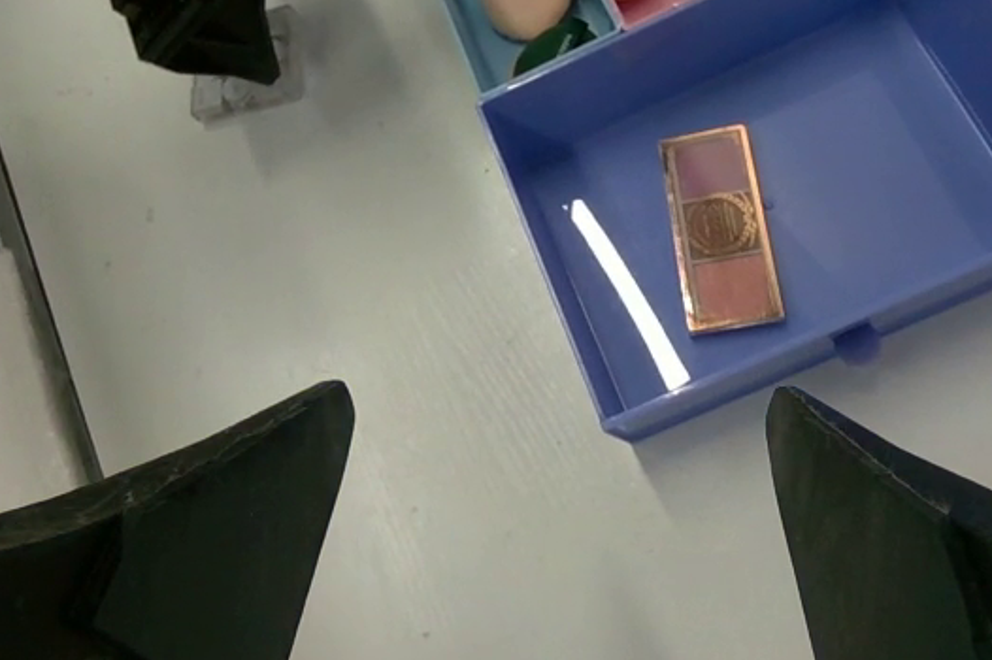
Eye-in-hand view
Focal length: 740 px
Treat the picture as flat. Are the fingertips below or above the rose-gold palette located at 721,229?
The fingertips appear below the rose-gold palette located at 721,229 in the picture.
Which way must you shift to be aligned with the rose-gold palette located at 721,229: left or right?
To bring the tool in line with the rose-gold palette located at 721,229, nudge it right.
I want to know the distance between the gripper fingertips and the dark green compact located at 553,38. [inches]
Distance from the claw tips to the dark green compact located at 553,38 is estimated at 11.9 inches.
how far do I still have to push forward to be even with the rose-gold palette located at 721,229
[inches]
In the gripper's forward direction, the gap from the tips to the rose-gold palette located at 721,229 measures 7.4 inches.
